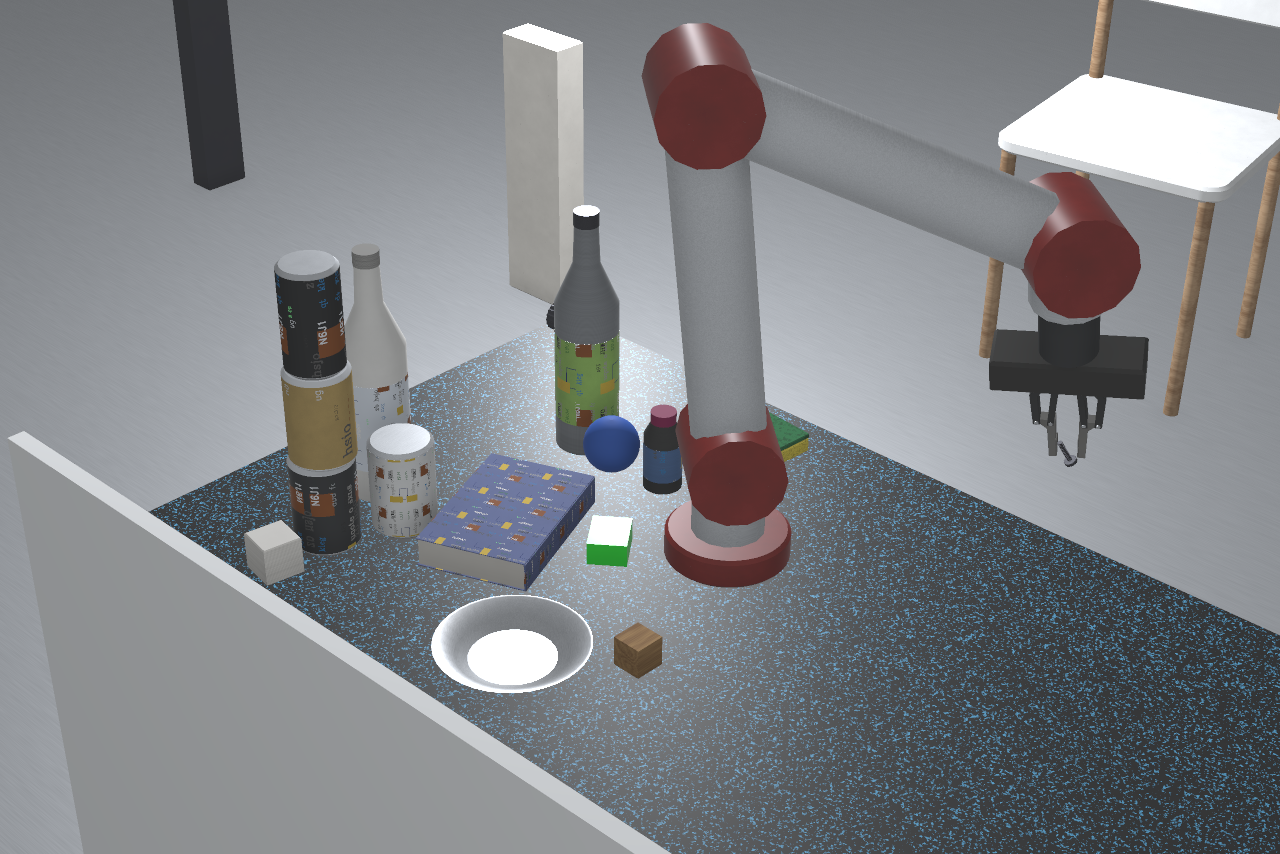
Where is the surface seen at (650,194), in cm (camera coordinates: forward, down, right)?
(444.6, -53.2, 2.4)

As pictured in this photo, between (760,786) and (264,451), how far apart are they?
1.858m

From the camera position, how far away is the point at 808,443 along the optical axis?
2.339 meters

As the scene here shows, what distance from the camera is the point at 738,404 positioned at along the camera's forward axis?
6.544 feet

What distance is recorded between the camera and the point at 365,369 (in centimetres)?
213.0

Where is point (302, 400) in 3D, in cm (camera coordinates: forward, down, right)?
(201.9, -2.8, -35.1)

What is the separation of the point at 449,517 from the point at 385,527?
0.076m

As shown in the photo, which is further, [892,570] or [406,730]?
[892,570]

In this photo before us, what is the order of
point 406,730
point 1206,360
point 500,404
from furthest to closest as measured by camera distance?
point 1206,360, point 500,404, point 406,730

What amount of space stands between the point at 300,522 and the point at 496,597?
246 millimetres

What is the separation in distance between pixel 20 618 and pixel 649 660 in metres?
1.464

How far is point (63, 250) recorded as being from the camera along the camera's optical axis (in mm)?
4165

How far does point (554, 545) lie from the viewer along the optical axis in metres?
2.126

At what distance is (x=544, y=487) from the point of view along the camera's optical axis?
7.165 ft

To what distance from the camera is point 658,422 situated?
219.9 cm

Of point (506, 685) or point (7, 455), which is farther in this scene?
point (7, 455)

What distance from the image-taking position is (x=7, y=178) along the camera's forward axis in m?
4.489
